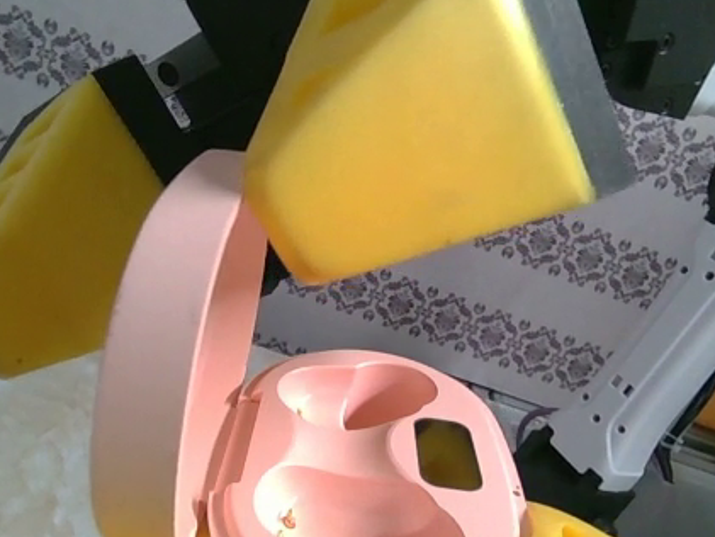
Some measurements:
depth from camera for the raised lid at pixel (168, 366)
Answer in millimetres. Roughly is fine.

62

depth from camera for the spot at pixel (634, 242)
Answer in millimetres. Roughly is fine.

745

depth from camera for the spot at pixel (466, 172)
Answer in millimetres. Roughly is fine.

76

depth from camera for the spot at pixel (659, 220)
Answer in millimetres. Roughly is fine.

735

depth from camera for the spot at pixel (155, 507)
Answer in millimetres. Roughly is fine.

64

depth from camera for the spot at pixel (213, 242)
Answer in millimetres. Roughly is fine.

68

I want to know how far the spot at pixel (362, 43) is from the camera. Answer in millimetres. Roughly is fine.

72

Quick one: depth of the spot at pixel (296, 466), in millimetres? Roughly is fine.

83

